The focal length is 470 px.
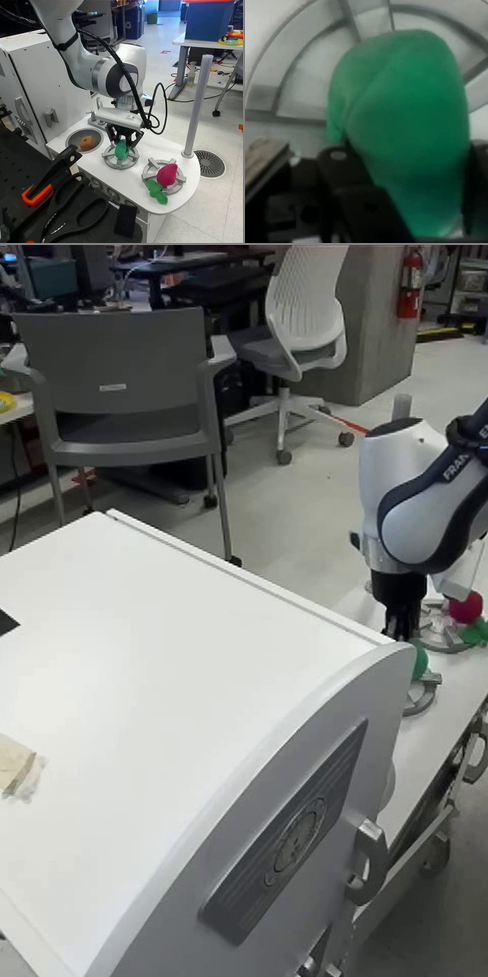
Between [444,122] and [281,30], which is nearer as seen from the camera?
[444,122]

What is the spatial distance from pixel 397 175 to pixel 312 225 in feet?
0.10

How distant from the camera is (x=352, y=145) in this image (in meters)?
0.14

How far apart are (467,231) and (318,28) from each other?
0.329ft

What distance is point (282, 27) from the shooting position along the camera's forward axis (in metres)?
0.19

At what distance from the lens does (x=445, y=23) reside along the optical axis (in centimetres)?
21.1

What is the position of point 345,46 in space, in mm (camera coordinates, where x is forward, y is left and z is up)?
(201, 9, 32)

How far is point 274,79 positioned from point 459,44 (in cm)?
8.4

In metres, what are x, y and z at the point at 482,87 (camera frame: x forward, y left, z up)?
(0.200, -0.047, 0.014)

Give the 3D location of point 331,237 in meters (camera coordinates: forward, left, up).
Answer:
(0.123, 0.009, -0.030)

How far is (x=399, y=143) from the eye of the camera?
14.3 cm

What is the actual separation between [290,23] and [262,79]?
1.04 inches

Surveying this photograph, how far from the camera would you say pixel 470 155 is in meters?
0.14

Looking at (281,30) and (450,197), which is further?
(281,30)

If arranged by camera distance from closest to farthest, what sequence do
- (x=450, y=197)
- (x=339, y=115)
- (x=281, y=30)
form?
(x=450, y=197), (x=339, y=115), (x=281, y=30)

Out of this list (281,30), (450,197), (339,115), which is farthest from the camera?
(281,30)

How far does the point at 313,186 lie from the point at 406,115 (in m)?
0.04

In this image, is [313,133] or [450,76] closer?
[450,76]

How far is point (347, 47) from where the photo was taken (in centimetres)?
20.1

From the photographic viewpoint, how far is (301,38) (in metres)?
0.19

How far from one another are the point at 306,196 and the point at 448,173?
46mm

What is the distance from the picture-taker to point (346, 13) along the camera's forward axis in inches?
7.31

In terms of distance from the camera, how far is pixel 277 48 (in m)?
0.19
